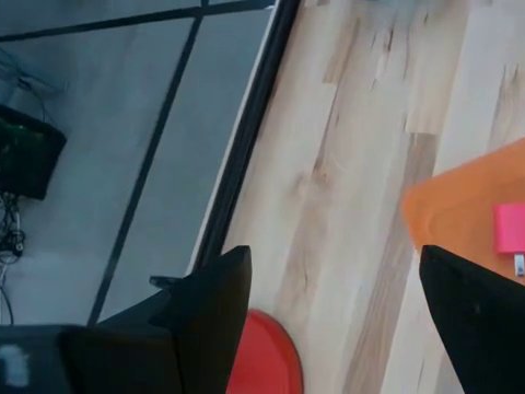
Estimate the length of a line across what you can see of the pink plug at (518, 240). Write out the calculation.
Physical span ≈ 5.7 cm
Edge pixels: (517, 204), (520, 276)
Apparent span = √((520 - 517)² + (276 - 204)²) = 72 px
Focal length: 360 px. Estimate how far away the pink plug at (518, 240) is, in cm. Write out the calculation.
Depth = focal length × physical span / apparent span = 360 × 5.7 / 72 = 28.5 cm
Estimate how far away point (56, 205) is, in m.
2.236
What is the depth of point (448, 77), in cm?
36.7
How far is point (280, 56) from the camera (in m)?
0.479
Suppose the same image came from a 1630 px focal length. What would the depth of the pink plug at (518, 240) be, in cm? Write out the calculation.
Depth = focal length × physical span / apparent span = 1630 × 5.7 / 72 = 129.0 cm
